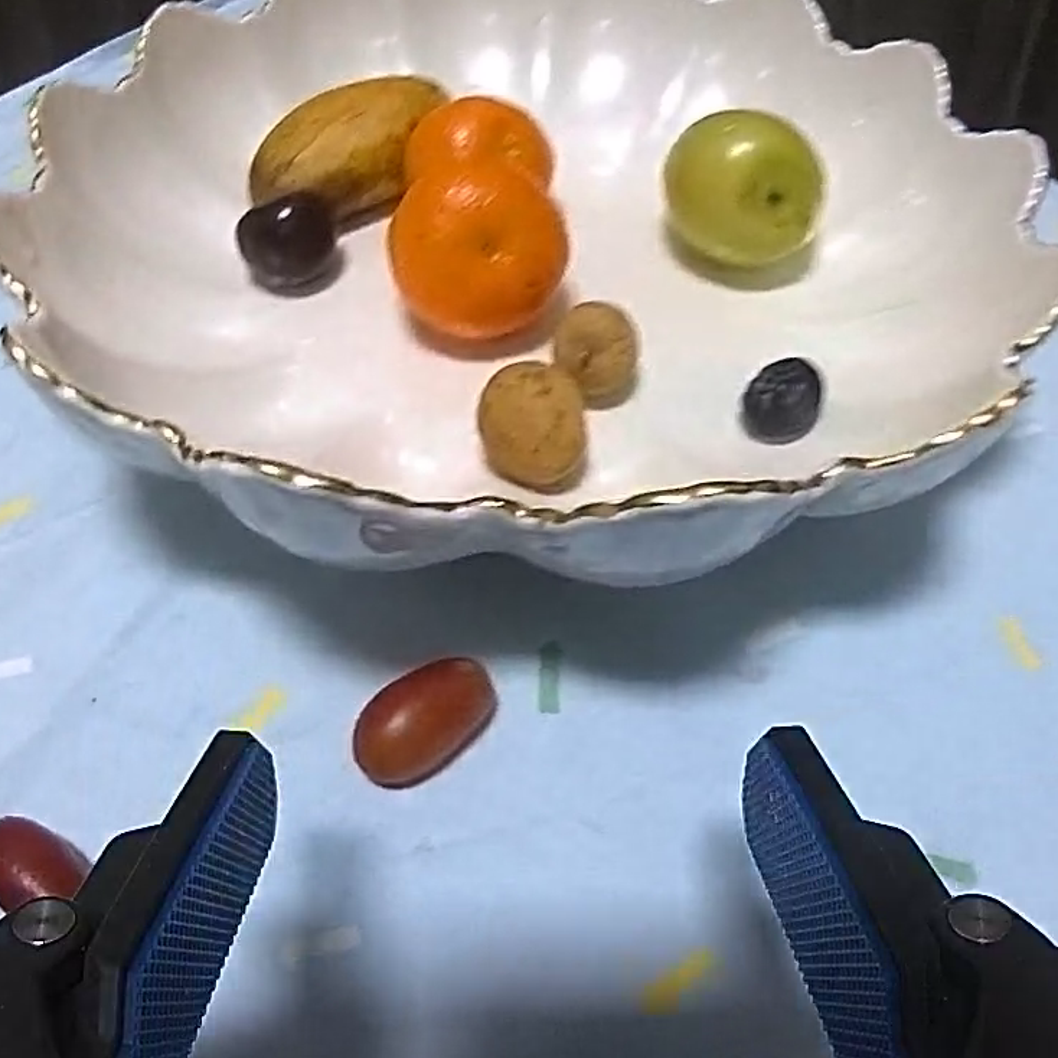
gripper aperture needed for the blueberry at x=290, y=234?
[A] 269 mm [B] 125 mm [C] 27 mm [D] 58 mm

[C]

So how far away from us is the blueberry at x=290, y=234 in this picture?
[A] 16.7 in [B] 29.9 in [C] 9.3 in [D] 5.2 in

[C]

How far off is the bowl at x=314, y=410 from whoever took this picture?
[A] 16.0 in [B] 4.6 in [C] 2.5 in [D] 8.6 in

[D]

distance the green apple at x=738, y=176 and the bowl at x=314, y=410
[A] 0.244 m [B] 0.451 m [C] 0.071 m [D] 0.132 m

[D]

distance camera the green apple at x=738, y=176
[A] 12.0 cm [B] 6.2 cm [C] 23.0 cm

[C]

